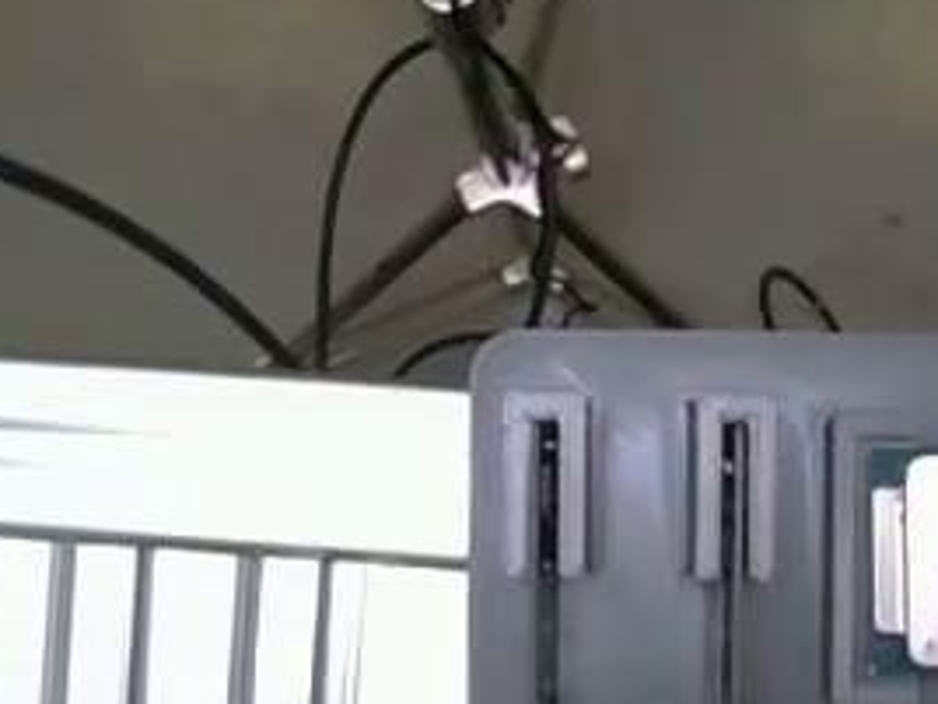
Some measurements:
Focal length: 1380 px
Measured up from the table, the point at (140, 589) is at 0.0cm.
